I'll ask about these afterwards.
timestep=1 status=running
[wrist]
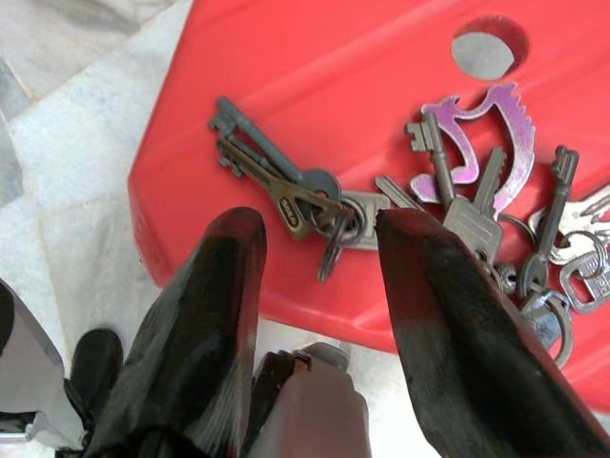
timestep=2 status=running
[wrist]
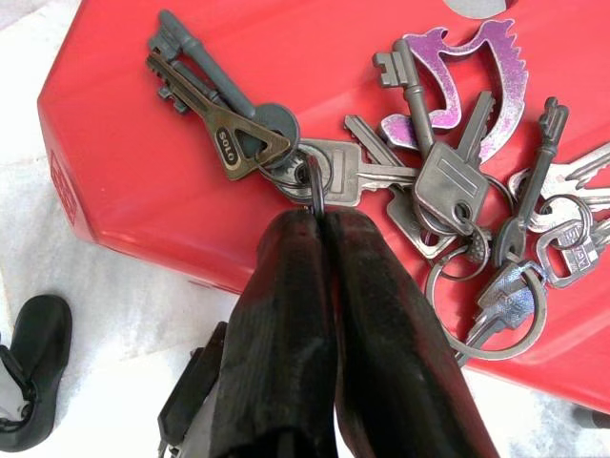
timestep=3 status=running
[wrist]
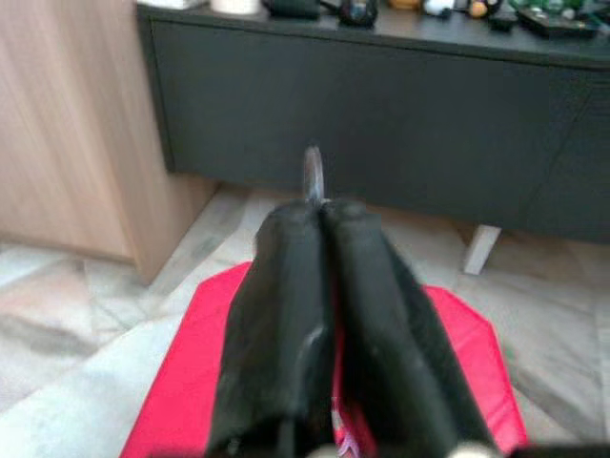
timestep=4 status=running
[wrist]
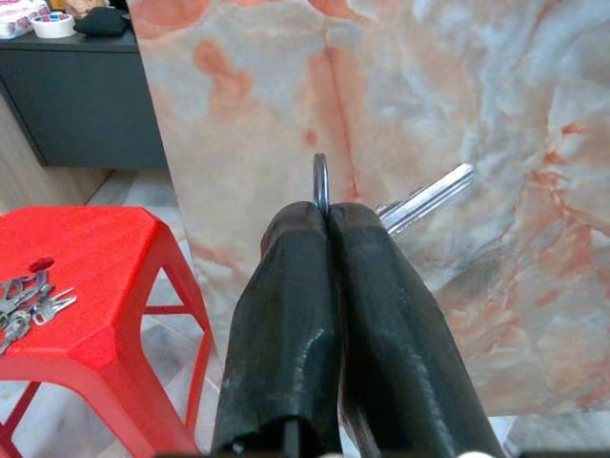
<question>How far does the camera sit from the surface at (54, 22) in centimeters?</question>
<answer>93.1 cm</answer>
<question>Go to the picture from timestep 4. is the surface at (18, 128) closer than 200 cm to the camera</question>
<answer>Yes</answer>
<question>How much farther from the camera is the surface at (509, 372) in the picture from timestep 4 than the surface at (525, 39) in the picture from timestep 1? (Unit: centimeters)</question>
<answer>31.9 cm</answer>
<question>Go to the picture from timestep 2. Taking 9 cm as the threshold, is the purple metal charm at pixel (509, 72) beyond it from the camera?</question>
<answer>Yes</answer>
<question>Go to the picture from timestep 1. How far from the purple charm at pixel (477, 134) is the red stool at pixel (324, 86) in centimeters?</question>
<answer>6.4 cm</answer>
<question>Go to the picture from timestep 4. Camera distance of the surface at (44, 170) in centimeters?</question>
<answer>112.7 cm</answer>
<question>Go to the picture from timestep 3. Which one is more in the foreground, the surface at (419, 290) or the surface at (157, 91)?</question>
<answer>The surface at (419, 290)</answer>
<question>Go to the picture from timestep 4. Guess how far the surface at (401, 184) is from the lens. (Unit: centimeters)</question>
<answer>30.6 cm</answer>
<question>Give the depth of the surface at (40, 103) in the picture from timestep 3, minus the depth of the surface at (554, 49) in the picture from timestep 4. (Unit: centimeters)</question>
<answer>39.5 cm</answer>
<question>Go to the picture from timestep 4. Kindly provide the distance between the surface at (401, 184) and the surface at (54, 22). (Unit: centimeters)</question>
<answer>103.5 cm</answer>
